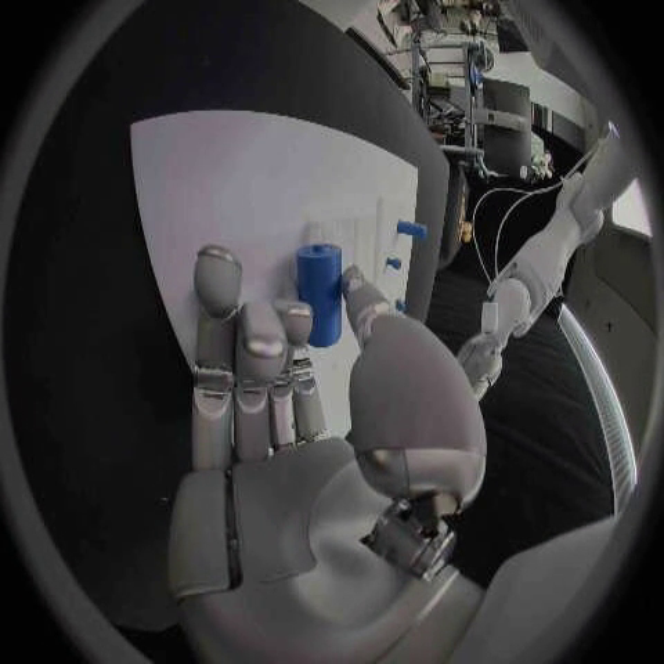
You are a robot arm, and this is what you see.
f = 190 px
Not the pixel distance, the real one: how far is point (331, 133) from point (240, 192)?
Approximately 3.7 in
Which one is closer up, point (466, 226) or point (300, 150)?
Point (300, 150)
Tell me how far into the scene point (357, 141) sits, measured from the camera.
Approximately 5.8 in
